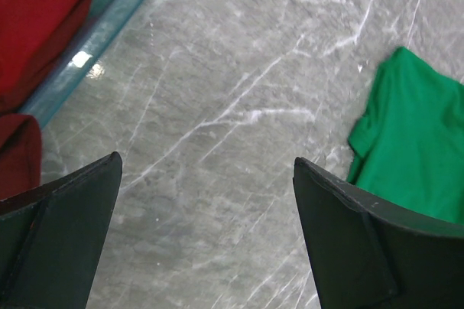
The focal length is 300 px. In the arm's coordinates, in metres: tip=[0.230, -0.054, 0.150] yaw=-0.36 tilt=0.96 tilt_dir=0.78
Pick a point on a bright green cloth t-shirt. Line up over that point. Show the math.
Bright green cloth t-shirt: at (407, 138)
Where the gripper would land: (133, 141)
Offset right in the image ~ 0.398 m
Offset up in the image ~ -0.008 m
Image right, in the arm's axes = (cos(yaw), sin(yaw)) = (cos(-0.36), sin(-0.36)) = (0.936, -0.352)
Image up, in the arm's axes = (-sin(yaw), cos(yaw)) = (0.352, 0.936)
Move = offset right * image right + offset up * image up = 0.398 * (0.936, -0.352) + (-0.008) * (0.352, 0.936) = (0.370, -0.148) m
Target = tip + move = (0.230, -0.054) + (0.370, -0.148) = (0.600, -0.202) m
Distance to move = sqrt(0.370**2 + (-0.148)**2) = 0.399 m
Lined up before the move (within 0.02 m)? 0.399 >= 0.02, so no
